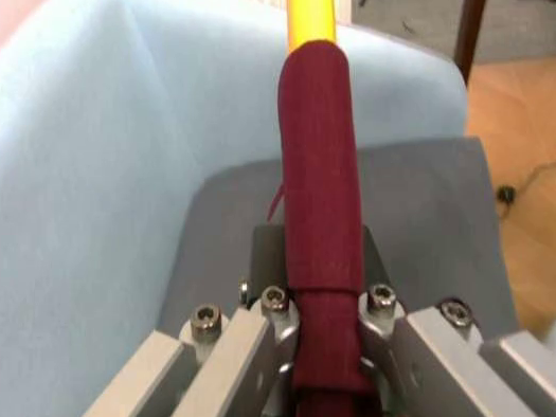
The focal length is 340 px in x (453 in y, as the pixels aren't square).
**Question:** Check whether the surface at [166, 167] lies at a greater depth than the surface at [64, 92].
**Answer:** yes

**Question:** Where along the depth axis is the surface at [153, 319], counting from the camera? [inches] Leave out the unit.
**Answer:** 24.6

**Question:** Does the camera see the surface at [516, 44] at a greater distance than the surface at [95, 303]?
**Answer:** yes

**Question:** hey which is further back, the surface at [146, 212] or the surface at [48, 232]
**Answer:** surface at [146, 212]

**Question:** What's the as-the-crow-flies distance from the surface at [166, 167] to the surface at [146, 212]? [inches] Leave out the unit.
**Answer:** 4.0

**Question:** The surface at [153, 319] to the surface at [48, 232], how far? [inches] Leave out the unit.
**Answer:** 9.3

